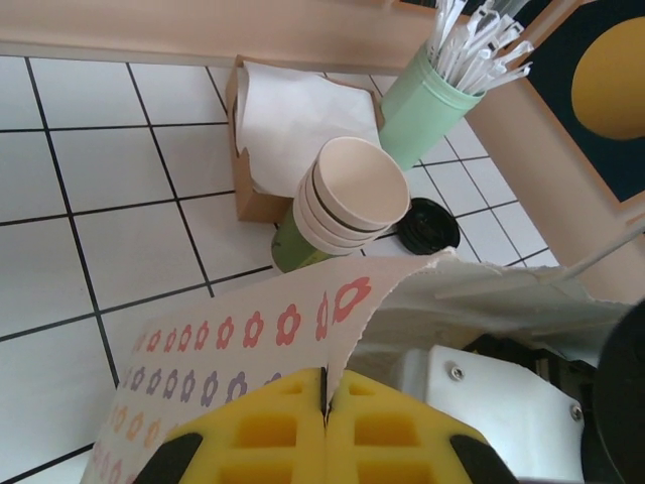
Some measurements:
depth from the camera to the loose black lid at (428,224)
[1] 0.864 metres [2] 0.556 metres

2

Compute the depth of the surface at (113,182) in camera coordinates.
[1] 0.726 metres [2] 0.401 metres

2

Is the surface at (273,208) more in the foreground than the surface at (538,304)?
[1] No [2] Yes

1

